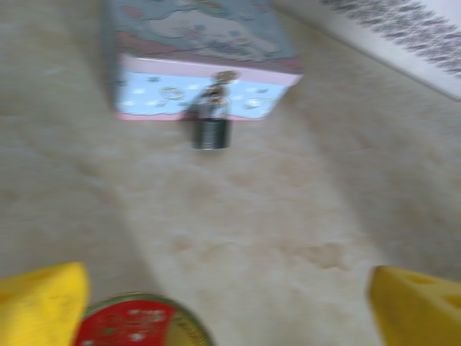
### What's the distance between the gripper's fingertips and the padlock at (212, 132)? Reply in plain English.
Measured from the fingertips, the padlock at (212, 132) is 18.6 centimeters away.

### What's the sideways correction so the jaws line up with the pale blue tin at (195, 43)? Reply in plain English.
The off-center distance of the pale blue tin at (195, 43) from the gripper centerline is 2.7 centimeters to the left.

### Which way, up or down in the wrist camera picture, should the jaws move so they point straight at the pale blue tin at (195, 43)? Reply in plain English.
To aim directly at the pale blue tin at (195, 43), the end effector must shift, in its own camera frame, up.

